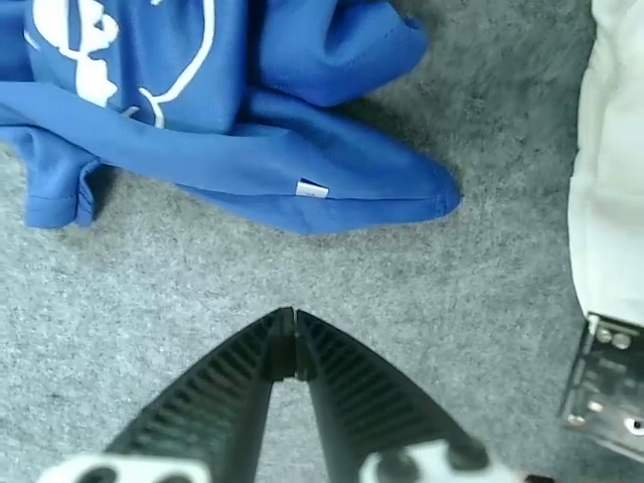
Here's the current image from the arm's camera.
Which one's further back, the spot at <492, 310> or the spot at <385, 66>?
Answer: The spot at <492, 310> sits farther back.
Which one's further back, the spot at <546, 106> or the spot at <210, 138>?
Answer: The spot at <546, 106> sits farther back.
Which one's further back, the spot at <324, 384> or the spot at <583, 118>?
Answer: The spot at <583, 118> sits farther back.
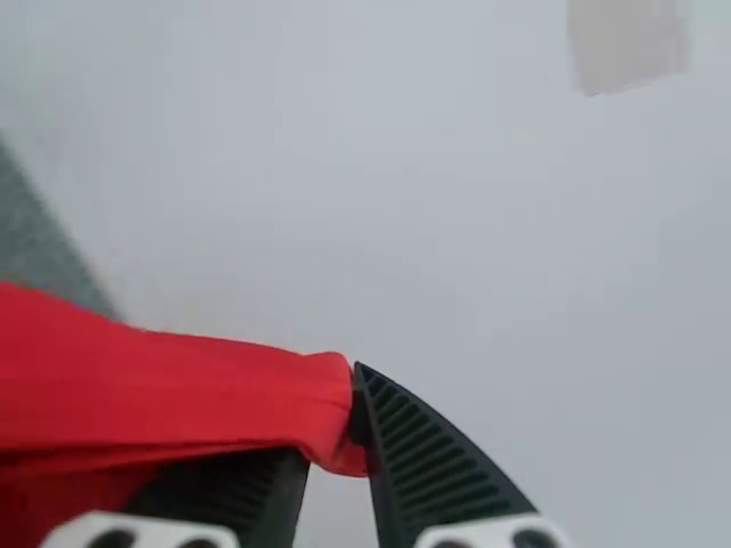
Which one's further back, the spot at <310, 524> or the spot at <404, 273>?
Answer: The spot at <310, 524> sits farther back.
